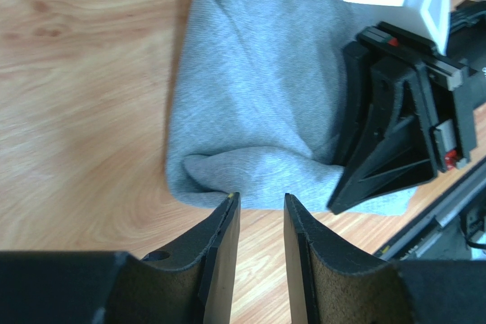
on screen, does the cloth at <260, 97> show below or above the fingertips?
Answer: Above.
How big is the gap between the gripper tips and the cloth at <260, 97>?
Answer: 3.2 inches.
